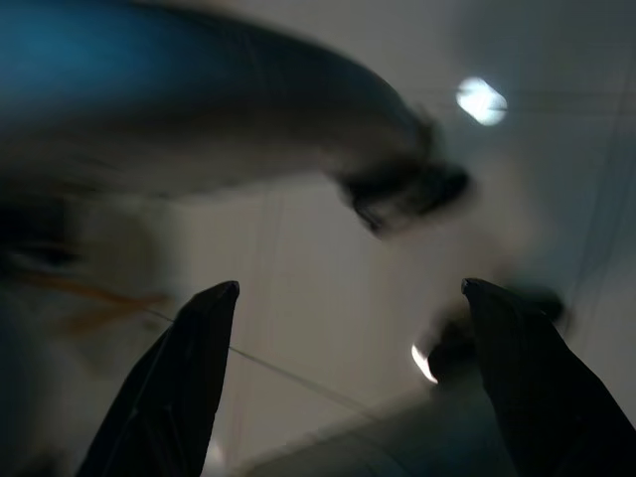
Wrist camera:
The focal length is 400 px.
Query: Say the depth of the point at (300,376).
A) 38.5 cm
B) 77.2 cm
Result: B)
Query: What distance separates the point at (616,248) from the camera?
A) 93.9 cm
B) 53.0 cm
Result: B)
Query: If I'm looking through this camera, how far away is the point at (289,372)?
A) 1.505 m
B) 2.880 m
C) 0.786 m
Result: C)
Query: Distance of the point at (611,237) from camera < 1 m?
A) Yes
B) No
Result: A)
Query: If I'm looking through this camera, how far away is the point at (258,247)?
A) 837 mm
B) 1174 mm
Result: A)
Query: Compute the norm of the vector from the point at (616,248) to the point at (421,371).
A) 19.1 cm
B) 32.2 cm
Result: B)
